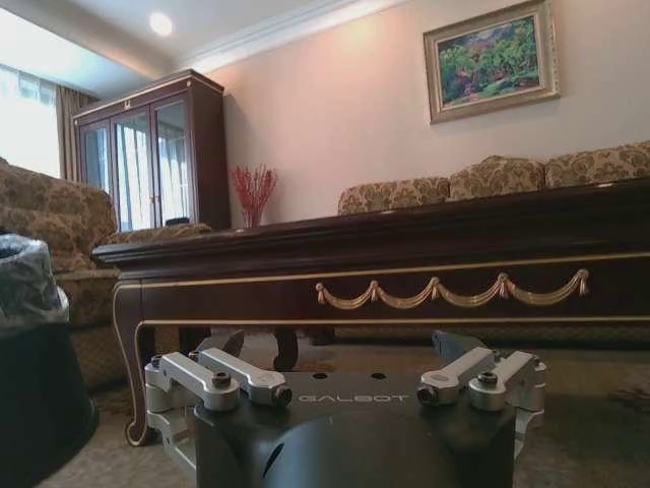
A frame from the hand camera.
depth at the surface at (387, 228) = 0.70 m
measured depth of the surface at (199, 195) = 3.22 m
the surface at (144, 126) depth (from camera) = 3.48 m
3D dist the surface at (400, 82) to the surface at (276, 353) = 2.12 m
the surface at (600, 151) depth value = 2.13 m
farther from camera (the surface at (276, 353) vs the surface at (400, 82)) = The surface at (400, 82)
